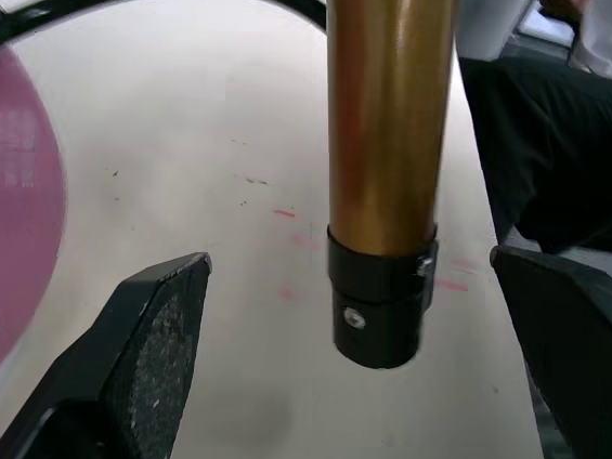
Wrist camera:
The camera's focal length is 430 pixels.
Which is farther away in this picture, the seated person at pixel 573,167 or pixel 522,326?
The seated person at pixel 573,167
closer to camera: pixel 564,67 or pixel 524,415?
Pixel 524,415
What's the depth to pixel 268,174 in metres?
Around 0.256 m
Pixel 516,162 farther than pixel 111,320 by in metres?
Around 0.572 m
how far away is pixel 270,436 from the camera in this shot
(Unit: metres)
Around 0.153 m
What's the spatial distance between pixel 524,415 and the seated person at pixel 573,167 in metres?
Around 0.592 m
